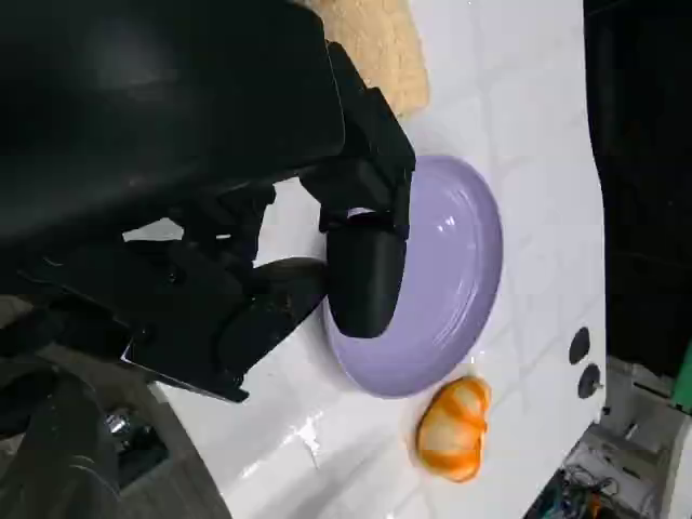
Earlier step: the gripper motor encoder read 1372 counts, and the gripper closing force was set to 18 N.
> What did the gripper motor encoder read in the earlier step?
The gripper motor encoder read 1372 counts.
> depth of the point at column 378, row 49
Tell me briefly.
It's 23.1cm away.
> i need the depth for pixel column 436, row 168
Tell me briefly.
About 32.9cm.
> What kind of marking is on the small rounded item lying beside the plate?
Orange bands on a pale surface
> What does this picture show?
A black robotic gripper hovers over a white surface holding a round purple plate, an orange and white item, and part of a tan object.
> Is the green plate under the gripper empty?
The plate under the gripper is purple, not green, and no food can be seen on it.
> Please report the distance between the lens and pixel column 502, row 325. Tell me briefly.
Estimated at 46.6cm.
